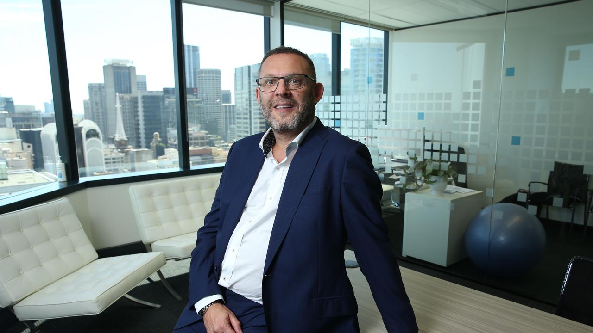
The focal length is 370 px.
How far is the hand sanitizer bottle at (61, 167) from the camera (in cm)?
337.3
